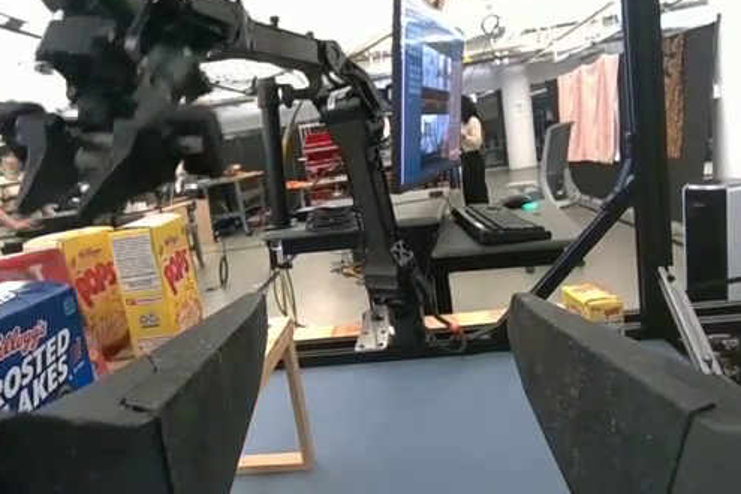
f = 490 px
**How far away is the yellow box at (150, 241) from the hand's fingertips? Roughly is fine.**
about 34 centimeters

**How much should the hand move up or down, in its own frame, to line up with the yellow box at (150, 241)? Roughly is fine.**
9 centimeters down

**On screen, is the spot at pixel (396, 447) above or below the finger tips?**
below

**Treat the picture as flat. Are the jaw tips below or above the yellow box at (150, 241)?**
below

